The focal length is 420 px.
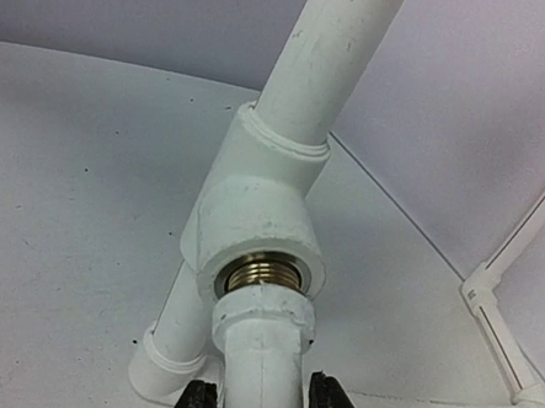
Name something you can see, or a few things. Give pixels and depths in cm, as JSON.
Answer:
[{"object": "lowest T-fitting", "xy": [252, 215], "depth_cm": 12.5}, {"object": "white faucet", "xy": [262, 382], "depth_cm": 9.2}]

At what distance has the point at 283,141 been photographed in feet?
0.44

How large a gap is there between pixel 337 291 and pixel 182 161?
203mm

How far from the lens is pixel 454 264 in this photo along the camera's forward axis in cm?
56.7

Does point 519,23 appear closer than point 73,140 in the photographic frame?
No

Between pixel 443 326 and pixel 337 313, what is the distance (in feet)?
0.47

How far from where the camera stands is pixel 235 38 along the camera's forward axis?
0.64 meters

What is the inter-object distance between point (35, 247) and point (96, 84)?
28.7cm

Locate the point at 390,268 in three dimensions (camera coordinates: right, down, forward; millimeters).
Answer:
(130, 72, 454)

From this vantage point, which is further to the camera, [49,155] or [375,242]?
[375,242]

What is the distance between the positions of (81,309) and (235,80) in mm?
534

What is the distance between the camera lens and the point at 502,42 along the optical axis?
20.24 inches

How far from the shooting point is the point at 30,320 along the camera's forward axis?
0.22 m

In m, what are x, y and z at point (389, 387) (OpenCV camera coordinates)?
(0.094, 0.147, 0.310)

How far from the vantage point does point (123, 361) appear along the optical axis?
0.749 ft

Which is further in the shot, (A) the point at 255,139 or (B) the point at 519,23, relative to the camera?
(B) the point at 519,23

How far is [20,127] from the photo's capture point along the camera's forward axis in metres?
0.34

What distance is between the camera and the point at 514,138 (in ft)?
1.65
